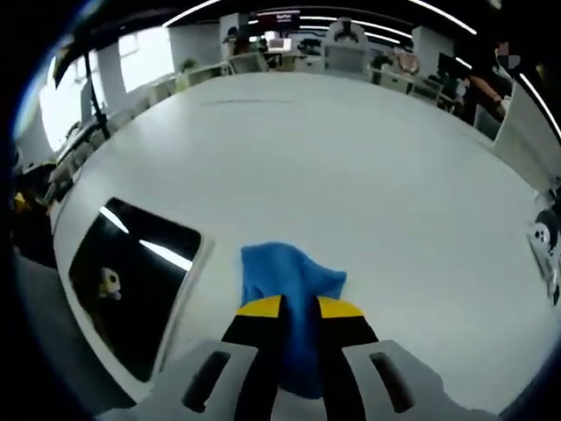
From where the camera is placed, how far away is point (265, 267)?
0.121m

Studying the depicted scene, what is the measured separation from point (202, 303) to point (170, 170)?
0.203 meters

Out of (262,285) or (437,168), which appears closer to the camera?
(262,285)

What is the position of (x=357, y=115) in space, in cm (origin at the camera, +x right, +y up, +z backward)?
(15.2, 22.4, -35.3)

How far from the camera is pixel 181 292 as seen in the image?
4.73 inches

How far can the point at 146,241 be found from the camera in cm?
14.7

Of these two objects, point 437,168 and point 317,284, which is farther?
point 437,168

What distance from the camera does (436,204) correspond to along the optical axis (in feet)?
0.609

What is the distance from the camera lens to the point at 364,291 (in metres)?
0.127

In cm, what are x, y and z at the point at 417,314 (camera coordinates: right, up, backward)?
(10.6, -8.3, -11.0)

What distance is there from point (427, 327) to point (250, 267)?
15.5 centimetres

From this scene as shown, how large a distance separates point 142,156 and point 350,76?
2027 millimetres

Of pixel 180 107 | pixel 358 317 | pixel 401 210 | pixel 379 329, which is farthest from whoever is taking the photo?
pixel 180 107

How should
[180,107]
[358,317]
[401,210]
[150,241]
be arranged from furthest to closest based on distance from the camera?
[180,107], [401,210], [150,241], [358,317]

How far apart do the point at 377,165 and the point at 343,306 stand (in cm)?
20.5

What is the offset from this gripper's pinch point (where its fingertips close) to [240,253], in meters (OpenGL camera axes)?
(-0.052, 0.023, -0.021)

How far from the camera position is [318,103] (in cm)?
39.7

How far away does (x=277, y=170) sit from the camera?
21.7 cm

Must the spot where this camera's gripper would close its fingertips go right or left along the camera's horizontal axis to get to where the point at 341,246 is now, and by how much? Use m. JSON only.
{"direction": "right", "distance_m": 0.033}

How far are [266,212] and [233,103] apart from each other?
405mm

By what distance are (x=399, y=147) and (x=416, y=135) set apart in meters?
0.123

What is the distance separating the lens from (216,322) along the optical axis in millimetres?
111

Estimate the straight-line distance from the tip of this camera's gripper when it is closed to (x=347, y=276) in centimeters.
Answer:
3.6

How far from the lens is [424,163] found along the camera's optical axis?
0.244 meters

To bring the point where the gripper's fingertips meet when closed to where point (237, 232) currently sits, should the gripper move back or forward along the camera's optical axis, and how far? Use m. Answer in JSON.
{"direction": "forward", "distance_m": 0.034}

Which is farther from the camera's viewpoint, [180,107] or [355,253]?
[180,107]

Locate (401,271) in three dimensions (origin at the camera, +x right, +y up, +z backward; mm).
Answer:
(98, -49, -135)
